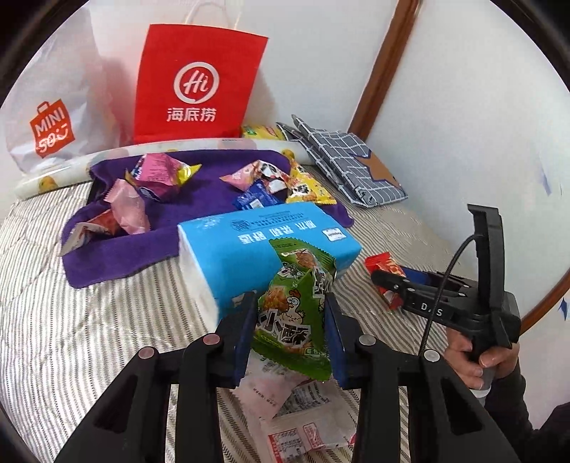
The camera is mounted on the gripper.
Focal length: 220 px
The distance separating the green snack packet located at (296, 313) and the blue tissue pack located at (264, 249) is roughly 2.7 inches.
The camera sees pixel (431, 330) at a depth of 8.9 inches.
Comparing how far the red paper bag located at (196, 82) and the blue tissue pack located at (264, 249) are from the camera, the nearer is the blue tissue pack.
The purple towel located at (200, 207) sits 10.7 inches from the camera.
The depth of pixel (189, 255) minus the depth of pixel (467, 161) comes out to -10.9 inches.
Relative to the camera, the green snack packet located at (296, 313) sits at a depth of 4.2 inches.
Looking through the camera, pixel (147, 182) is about 8.1 inches away.
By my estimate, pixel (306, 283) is 4.3 inches from the camera.
